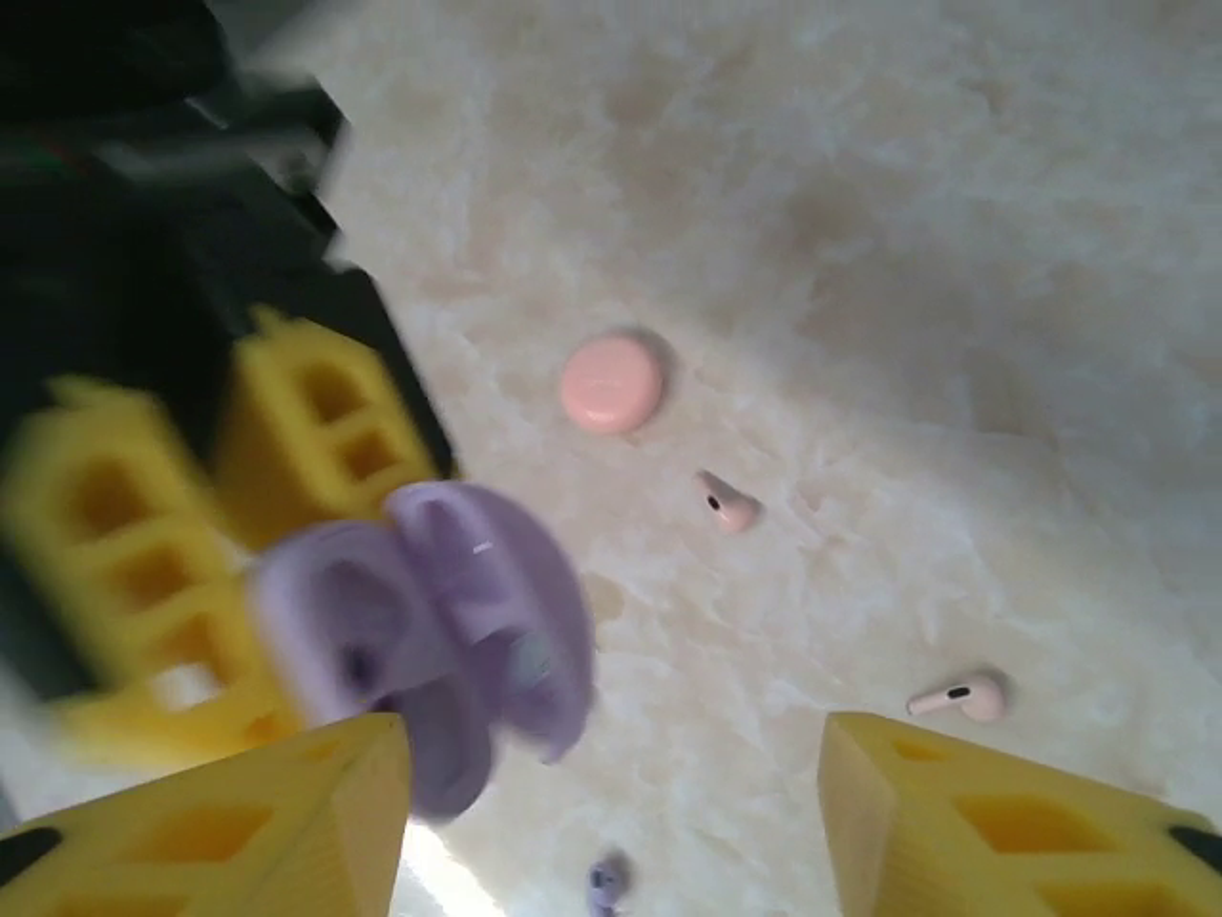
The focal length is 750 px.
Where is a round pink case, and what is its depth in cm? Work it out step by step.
Location: (611, 383)
Endpoints: (560, 383), (663, 383)
Apparent span = 663 - 560 = 103 px
Physical span ≈ 4.8 cm
Distance = focal length × physical span / apparent span = 750 × 4.8 / 103 = 35.0 cm
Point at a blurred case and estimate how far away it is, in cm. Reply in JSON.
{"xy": [430, 631], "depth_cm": 11.3}
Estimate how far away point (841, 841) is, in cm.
8.8
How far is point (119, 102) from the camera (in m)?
0.11
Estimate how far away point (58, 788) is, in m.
0.38
